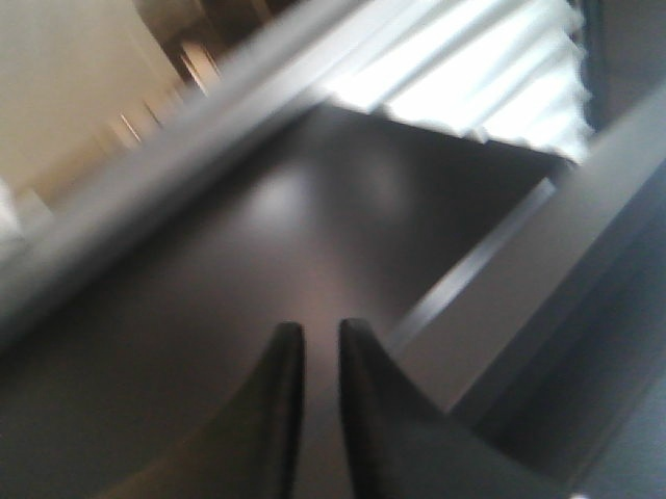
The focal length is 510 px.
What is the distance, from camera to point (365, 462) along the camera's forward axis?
3.20 inches

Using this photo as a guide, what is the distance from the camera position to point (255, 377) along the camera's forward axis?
91mm

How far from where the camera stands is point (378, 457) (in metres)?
0.070

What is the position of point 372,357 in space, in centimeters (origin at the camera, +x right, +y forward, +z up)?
(1.0, 9.7, -2.4)

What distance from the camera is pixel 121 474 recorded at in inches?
22.84

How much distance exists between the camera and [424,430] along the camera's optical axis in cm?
7.3

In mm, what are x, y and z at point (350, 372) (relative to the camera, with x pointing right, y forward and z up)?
(6, 101, -28)

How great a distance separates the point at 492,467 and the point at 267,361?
0.046 m

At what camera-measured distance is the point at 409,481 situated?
0.196 ft

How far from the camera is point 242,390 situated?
0.287 ft

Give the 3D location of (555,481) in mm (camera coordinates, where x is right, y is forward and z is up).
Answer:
(119, 259, -127)

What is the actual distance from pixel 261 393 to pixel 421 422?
0.026 m

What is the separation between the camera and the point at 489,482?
5.9 cm

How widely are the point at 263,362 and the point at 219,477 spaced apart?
0.036 metres

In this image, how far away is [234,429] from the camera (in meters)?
0.074

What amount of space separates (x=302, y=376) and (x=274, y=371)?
2.0 cm
